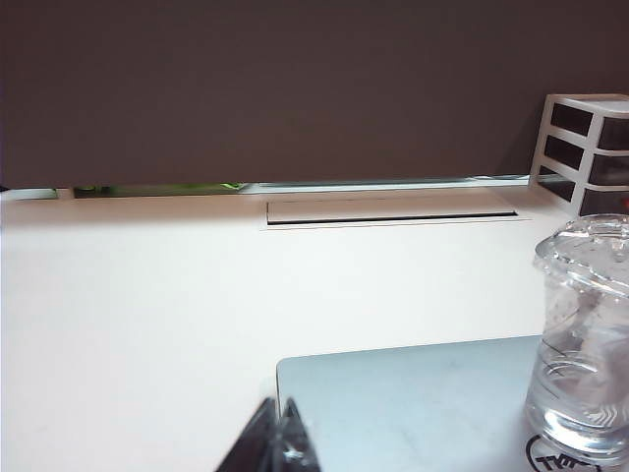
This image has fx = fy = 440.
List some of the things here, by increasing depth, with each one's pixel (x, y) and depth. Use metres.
- clear plastic cup: [577, 399], 0.250 m
- white plastic drawer unit: [581, 159], 0.633 m

